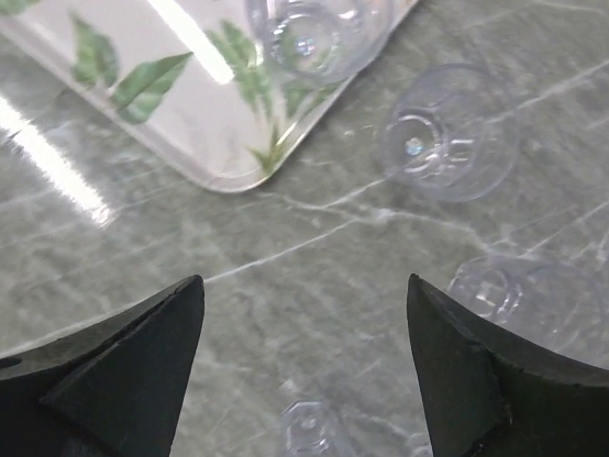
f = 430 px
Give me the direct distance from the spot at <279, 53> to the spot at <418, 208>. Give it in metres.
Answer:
0.164 metres
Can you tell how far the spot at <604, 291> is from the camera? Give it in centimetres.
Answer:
38.1 centimetres
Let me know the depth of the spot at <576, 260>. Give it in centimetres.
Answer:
37.5 centimetres
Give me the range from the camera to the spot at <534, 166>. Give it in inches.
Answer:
14.2 inches
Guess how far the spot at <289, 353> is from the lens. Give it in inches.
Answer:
14.2 inches
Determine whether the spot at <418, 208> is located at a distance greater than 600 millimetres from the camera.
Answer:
no
